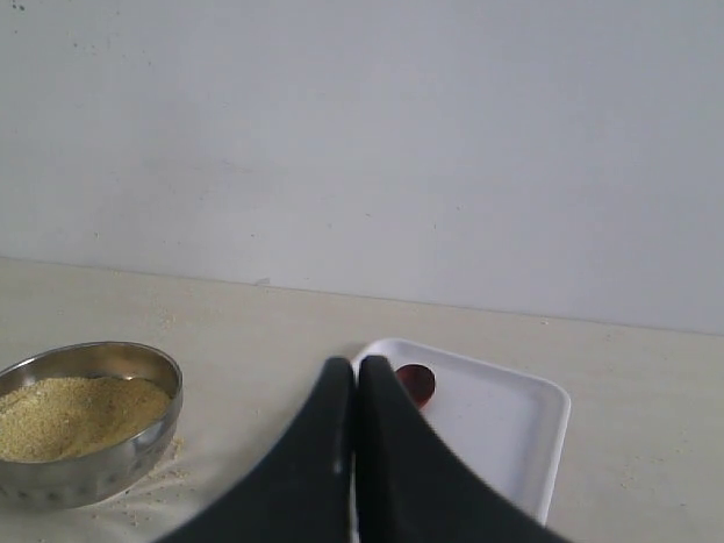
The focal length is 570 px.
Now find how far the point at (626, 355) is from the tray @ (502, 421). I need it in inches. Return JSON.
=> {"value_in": 8}
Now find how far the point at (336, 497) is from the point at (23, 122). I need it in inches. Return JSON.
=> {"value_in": 30}
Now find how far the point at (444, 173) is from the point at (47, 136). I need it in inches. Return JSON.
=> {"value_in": 19}
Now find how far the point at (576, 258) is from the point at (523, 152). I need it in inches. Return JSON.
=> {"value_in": 5}
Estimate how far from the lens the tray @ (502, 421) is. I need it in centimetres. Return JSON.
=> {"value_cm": 49}
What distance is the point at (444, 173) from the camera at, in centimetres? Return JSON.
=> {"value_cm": 63}
